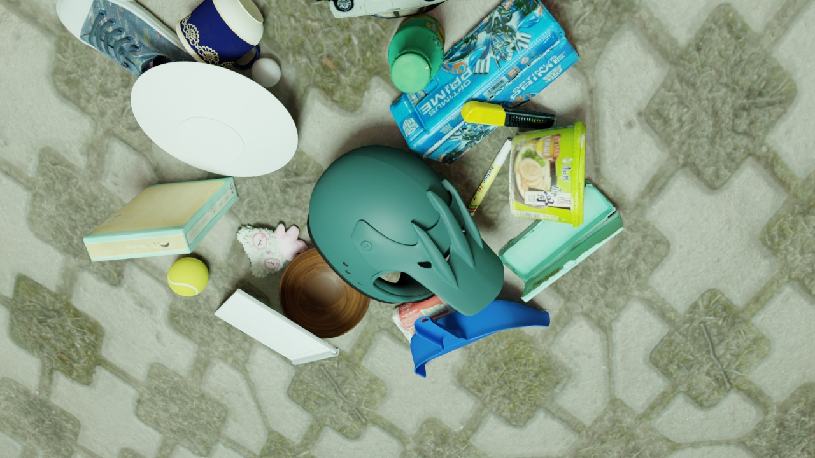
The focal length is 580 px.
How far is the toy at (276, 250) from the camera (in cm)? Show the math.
Edges: (245, 253), (299, 230)
Real size ~ 9.6 cm
Size in pixels = sqrt((299 - 245)**2 + (253 - 230)**2) = 59 px
Distance = focal length * real size / size in pixels = 580 * 9.6 / 59 = 94.4 cm
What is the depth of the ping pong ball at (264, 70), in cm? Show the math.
Edges: (250, 72), (281, 72)
Real size ~ 4.3 cm
Size in pixels = 281 - 250 = 31 px
Distance = focal length * real size / size in pixels = 580 * 4.3 / 31 = 80.5 cm
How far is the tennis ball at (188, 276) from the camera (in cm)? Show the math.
Edges: (167, 277), (209, 277)
Real size ~ 7.0 cm
Size in pixels = 209 - 167 = 42 px
Distance = focal length * real size / size in pixels = 580 * 7.0 / 42 = 96.7 cm
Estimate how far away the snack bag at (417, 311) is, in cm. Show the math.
Edges: (398, 327), (440, 299)
Real size ~ 8.8 cm
Size in pixels = sqrt((440 - 398)**2 + (327 - 299)**2) = 50 px
Distance = focal length * real size / size in pixels = 580 * 8.8 / 50 = 102.1 cm
